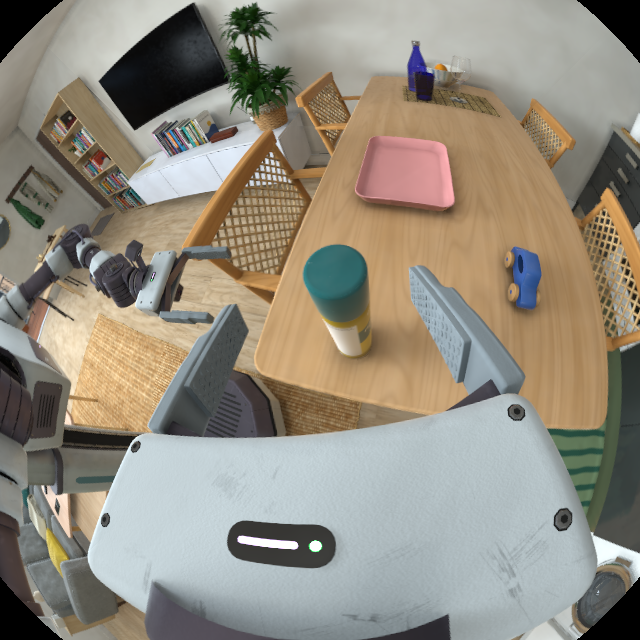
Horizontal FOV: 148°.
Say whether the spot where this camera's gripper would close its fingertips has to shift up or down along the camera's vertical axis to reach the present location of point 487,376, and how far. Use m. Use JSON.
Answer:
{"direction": "down", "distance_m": 0.029}

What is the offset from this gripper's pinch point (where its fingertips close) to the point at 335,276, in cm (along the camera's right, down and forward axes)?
(1.1, -2.4, 5.0)

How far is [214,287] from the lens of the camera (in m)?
1.472

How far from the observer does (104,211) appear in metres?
2.838

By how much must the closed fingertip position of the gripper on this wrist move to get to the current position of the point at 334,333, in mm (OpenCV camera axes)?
(15, 27, 137)

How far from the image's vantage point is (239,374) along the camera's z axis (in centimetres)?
99.8

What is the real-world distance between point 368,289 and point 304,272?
0.194ft

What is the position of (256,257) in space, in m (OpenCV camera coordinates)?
(-0.398, -0.392, 1.483)

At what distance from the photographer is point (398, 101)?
71.3 centimetres

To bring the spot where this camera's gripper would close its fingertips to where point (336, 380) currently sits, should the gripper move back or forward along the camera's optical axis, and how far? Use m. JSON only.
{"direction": "forward", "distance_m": 0.233}

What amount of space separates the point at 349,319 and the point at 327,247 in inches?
2.75

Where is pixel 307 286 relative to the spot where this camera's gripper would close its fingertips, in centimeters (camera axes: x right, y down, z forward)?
(-1.2, -1.6, 5.4)

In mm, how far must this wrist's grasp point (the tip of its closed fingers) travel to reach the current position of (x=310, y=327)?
277

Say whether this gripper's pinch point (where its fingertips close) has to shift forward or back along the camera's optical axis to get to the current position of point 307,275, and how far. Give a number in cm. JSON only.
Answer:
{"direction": "forward", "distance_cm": 5.6}

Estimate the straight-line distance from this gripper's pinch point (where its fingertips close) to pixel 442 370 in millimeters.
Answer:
291

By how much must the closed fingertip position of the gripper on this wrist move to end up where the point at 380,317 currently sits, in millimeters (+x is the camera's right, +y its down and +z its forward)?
(98, 7, 255)

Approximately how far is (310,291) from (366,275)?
0.154 ft

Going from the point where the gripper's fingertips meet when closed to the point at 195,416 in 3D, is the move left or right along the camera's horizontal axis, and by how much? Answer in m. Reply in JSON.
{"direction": "left", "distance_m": 0.056}

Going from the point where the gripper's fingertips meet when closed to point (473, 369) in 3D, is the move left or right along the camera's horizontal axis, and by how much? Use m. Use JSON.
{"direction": "right", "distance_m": 0.052}

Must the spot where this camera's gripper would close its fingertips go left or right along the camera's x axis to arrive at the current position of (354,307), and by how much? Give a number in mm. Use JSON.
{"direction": "right", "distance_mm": 28}
